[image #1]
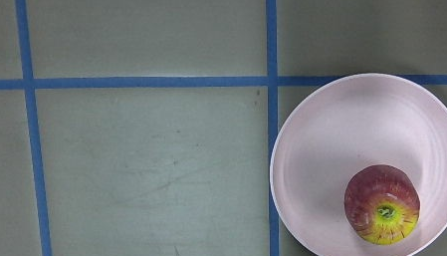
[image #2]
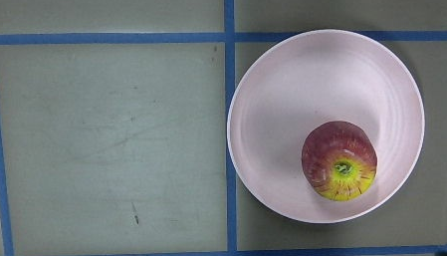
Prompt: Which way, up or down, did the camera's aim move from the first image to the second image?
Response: Down

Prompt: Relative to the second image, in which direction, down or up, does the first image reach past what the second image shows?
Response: Up

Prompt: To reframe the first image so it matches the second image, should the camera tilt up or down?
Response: Down

